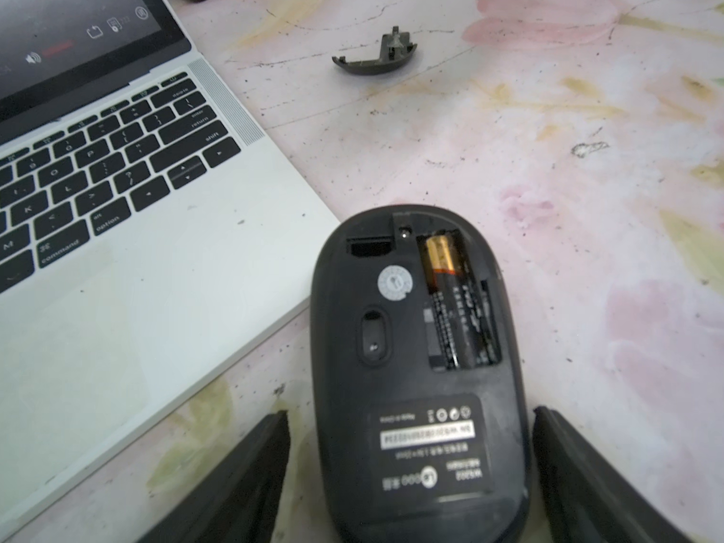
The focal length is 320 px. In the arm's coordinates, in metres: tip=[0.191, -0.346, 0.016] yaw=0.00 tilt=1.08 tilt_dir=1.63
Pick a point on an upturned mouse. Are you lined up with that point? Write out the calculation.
Upturned mouse: pixel (414, 356)
Spot straight below the gripper: (410, 430)
Error right in the picture: about 0.003 m
Error up in the picture: about 0.015 m
Picture right, in the arm's axes = (cos(yaw), sin(yaw)) = (cos(0.00), sin(0.00)) = (1.000, 0.000)
Picture up, in the arm's axes = (-sin(yaw), cos(yaw)) = (0.000, 1.000)
Move = error right * picture right + error up * picture up = 0.003 * (1.000, 0.000) + 0.015 * (0.000, 1.000) = (0.003, 0.015) m
Target = tip + move = (0.191, -0.346) + (0.003, 0.015) = (0.194, -0.331) m
Distance to move = sqrt(0.003^2 + 0.015^2) = 0.015 m
Lined up (within 0.02 m)? 0.015 < 0.02, so yes
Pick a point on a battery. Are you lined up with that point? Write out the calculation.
Battery: pixel (454, 307)
Spot straight below the gripper: (410, 430)
Error right in the picture: about 0.015 m
Error up in the picture: about 0.028 m
Picture right, in the arm's axes = (cos(yaw), sin(yaw)) = (cos(0.00), sin(0.00)) = (1.000, 0.000)
Picture up, in the arm's axes = (-sin(yaw), cos(yaw)) = (0.000, 1.000)
Move = error right * picture right + error up * picture up = 0.015 * (1.000, 0.000) + 0.028 * (0.000, 1.000) = (0.015, 0.028) m
Target = tip + move = (0.191, -0.346) + (0.015, 0.028) = (0.206, -0.318) m
Distance to move = sqrt(0.015^2 + 0.028^2) = 0.032 m
Lined up (within 0.02 m)? 0.032 >= 0.02, so no
